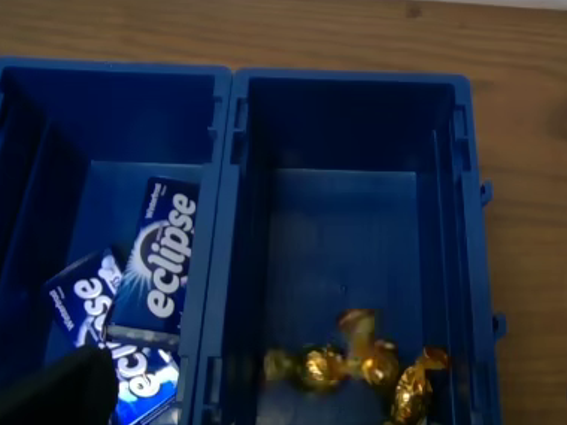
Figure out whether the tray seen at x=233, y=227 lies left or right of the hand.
left
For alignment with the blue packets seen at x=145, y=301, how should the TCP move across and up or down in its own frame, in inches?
left 3.4 and down 2.3
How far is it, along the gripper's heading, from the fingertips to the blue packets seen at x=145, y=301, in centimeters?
8.3
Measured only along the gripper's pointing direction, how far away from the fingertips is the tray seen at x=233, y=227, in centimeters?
7.8
